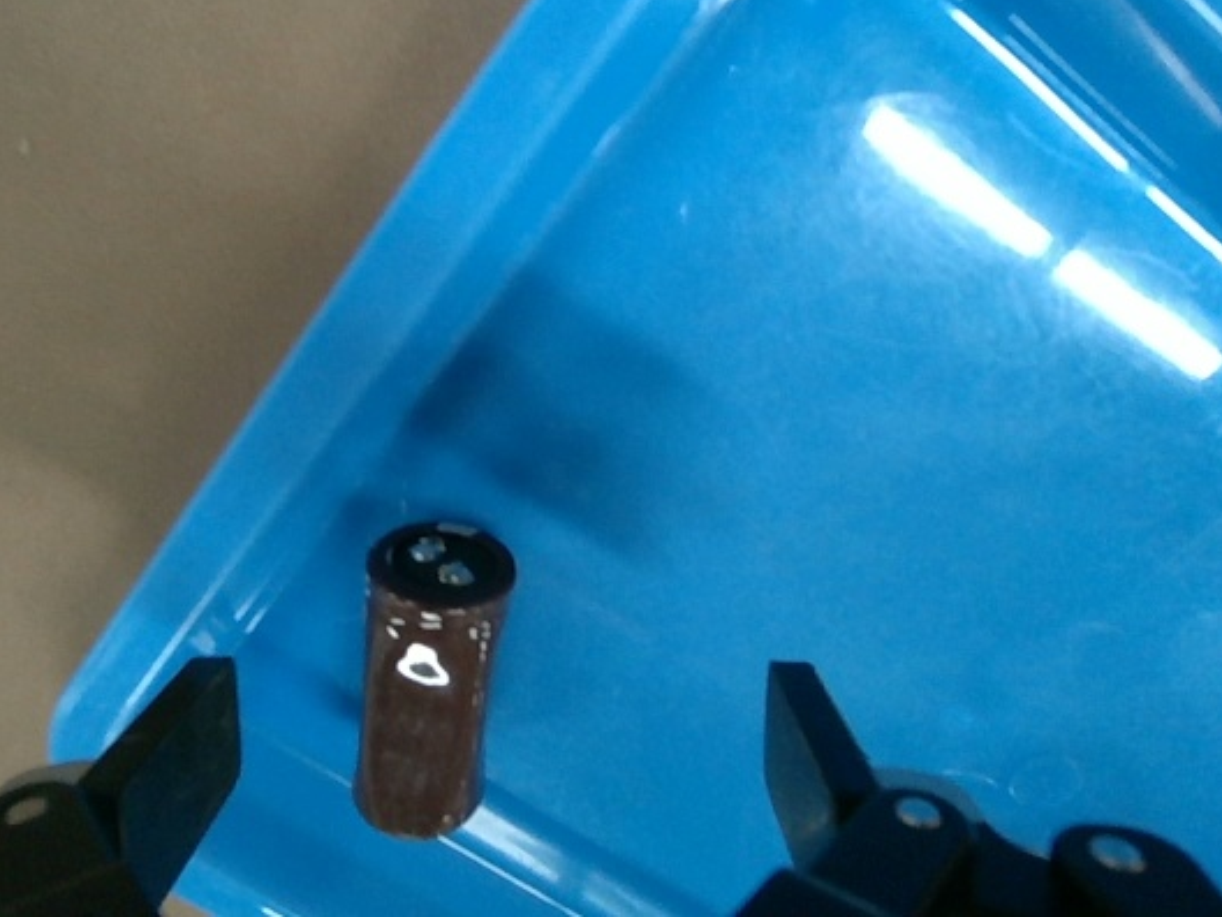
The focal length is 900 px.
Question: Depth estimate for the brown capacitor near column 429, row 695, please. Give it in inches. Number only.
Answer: 6.7

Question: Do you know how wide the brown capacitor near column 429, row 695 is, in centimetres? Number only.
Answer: 2.4

